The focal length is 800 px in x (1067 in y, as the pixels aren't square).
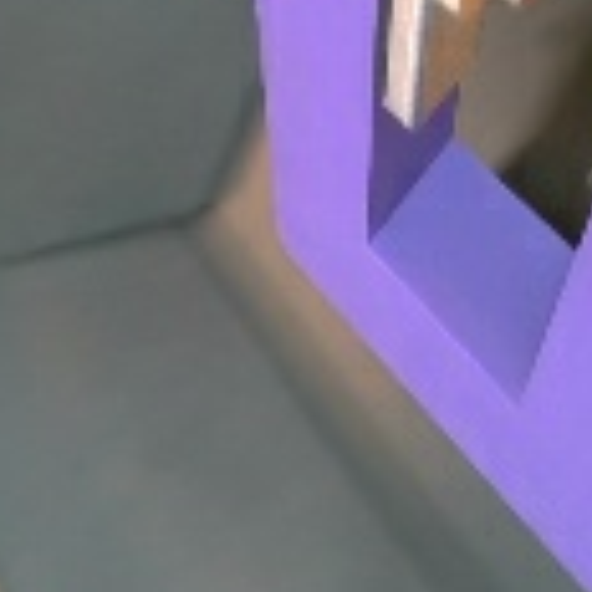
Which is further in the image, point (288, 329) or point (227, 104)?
point (288, 329)

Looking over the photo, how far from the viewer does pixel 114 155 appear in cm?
44.7

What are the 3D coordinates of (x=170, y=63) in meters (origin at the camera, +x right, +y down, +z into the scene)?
(-0.068, -0.094, 0.424)

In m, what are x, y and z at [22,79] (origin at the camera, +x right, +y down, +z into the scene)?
(-0.129, -0.077, 0.370)

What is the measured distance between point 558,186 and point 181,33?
0.20 meters

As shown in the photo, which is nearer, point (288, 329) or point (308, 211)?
point (308, 211)

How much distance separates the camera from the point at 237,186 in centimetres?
52.2

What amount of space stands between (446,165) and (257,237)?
342 mm

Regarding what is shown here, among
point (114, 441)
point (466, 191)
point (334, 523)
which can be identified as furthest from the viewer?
point (334, 523)

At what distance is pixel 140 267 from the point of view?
500mm

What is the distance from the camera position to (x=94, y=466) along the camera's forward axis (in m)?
0.41

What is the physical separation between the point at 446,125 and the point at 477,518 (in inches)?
12.36

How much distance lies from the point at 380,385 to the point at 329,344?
0.04m

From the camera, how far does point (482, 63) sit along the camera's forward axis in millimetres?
419

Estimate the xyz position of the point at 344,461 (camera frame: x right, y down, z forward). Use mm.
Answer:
(29, 73, 484)

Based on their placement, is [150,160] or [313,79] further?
[150,160]

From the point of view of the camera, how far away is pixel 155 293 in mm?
494

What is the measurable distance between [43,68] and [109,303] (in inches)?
5.17

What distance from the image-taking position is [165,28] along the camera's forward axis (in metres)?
0.40

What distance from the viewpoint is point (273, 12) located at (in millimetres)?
148

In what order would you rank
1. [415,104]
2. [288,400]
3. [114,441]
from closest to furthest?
1. [415,104]
2. [114,441]
3. [288,400]

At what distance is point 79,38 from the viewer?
37.3 centimetres

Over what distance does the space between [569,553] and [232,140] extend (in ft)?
1.20
